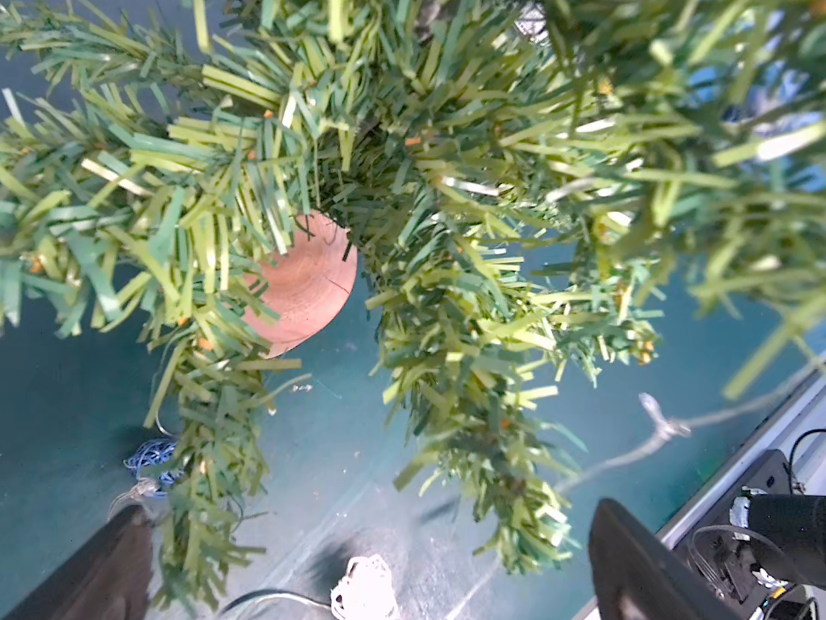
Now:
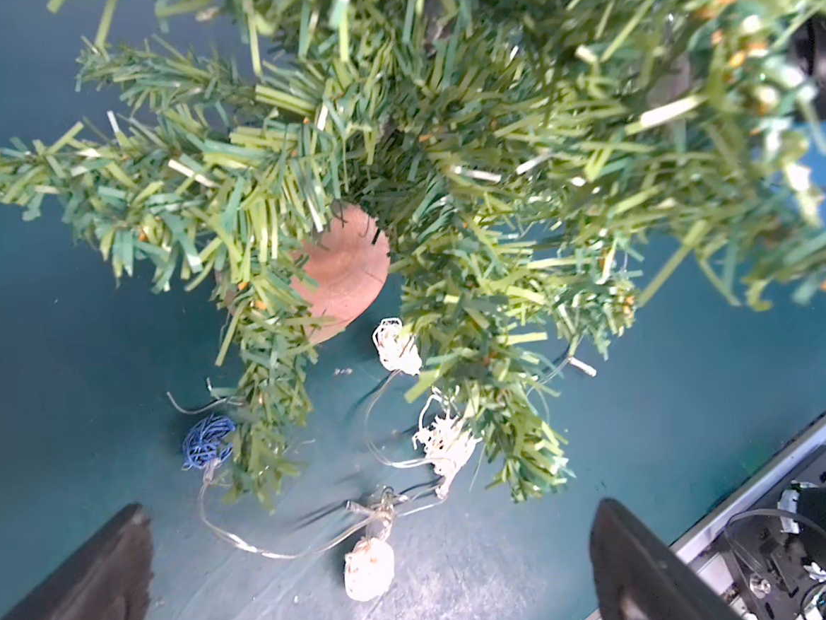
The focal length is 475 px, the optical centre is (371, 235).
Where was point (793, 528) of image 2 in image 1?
[744, 537]
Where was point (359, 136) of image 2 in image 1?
[332, 134]
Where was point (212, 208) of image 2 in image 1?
[139, 227]
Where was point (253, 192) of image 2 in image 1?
[197, 205]
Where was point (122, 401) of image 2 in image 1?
[39, 431]
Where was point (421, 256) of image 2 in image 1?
[410, 292]
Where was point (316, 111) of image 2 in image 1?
[281, 102]
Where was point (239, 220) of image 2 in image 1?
[178, 242]
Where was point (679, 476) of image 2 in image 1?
[640, 486]
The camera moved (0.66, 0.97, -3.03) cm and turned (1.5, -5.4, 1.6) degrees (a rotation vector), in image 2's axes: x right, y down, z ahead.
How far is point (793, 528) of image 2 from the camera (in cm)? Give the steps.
In image 1: (744, 537)
Lens distortion: small, but non-square pixels can throw off triangulation
Depth ≈ 39.2 cm
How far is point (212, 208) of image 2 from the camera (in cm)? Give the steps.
In image 1: (139, 227)
Lens distortion: small
Without the rotation = (139, 227) rotated by (-1.5, 5.4, -1.6) degrees = (192, 245)
Disparity in y = 245 - 208 = 37 px
Pixels from centre = 245 - 235 = 10 px
Depth = (focal length * move down - pixels from centre * move ahead) / disparity = (475 * 0.97 - 10 * (-3.03)) / 37 = (460.75 - (-30.3)) / 37 = 491.05 / 37 = 13.3 cm
